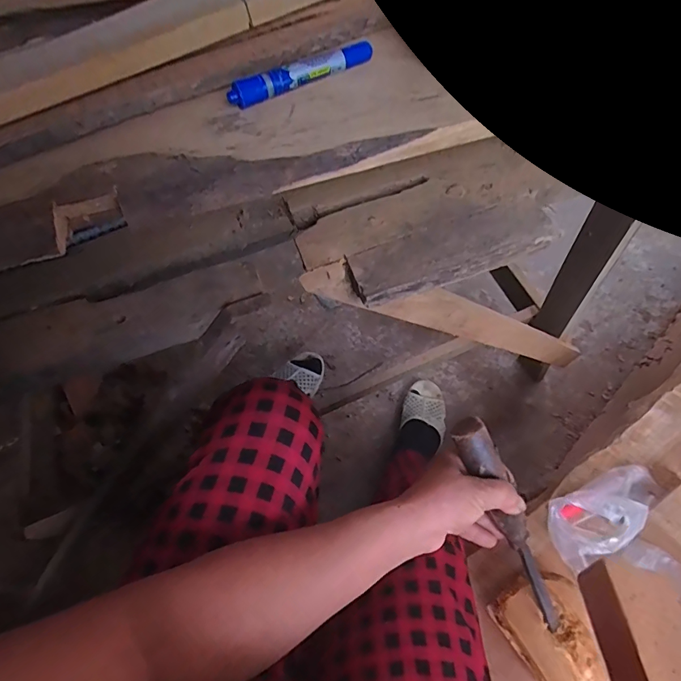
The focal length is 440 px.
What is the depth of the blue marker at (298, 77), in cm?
37.6
